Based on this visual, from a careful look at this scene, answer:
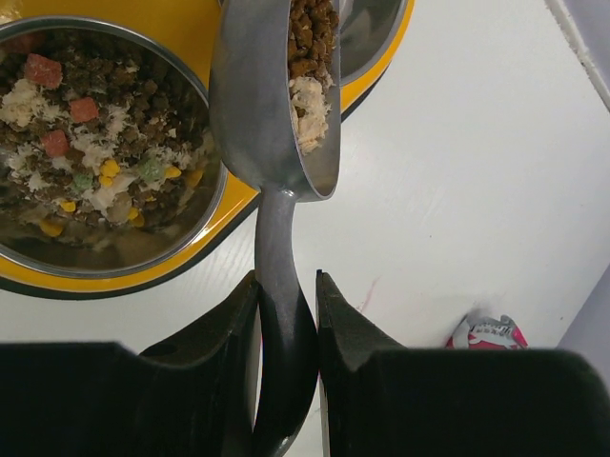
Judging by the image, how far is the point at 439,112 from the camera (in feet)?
1.226

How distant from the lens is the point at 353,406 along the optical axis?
1.97 inches

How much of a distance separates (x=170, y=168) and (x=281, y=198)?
0.137 meters

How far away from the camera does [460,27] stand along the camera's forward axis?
345 millimetres

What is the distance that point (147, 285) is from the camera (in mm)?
280

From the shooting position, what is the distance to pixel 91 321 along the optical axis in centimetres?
27.5

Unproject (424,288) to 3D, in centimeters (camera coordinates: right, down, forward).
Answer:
(15.2, 7.1, 48.4)

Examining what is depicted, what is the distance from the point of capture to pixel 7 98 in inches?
7.13

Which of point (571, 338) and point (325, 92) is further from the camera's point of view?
point (571, 338)

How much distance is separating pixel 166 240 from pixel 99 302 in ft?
0.258

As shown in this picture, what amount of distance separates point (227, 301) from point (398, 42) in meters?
0.240

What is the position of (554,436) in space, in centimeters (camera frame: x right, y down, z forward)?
(1.9, 1.6, 2.9)

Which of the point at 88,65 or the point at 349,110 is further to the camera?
the point at 349,110

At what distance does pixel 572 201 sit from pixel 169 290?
64.1cm

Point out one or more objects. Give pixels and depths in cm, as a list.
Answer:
- silver metal scoop (268,106): 12.0 cm

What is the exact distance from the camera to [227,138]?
0.130 m

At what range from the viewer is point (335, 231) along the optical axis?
364 mm

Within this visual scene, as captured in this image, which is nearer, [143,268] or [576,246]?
[143,268]
